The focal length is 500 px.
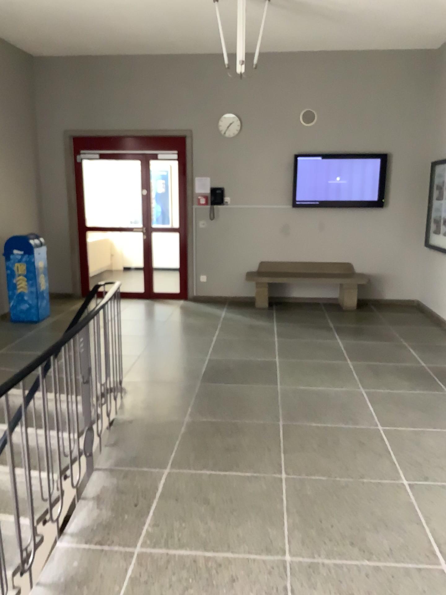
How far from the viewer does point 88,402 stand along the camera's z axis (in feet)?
9.64

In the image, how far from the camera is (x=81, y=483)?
274cm

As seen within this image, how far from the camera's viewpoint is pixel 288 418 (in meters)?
3.61

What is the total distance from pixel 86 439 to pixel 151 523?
65 centimetres

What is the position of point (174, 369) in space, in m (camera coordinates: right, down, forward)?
(-0.44, 0.73, 4.61)

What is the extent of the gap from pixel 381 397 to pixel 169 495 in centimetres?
201

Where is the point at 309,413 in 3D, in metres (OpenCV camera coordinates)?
(0.64, 0.91, 3.68)

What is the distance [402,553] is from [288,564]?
0.53 meters

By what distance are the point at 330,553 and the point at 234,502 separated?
57 cm

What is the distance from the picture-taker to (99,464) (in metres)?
2.98

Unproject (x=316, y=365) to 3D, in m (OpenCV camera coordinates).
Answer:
(0.88, 0.69, 4.66)

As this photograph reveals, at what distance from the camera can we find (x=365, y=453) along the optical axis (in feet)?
10.3

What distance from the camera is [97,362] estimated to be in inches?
132

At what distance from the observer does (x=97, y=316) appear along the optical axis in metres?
3.73

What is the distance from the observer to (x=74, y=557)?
2.22 m

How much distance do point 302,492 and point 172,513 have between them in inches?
28.1

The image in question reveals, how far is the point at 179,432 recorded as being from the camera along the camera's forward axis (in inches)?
134
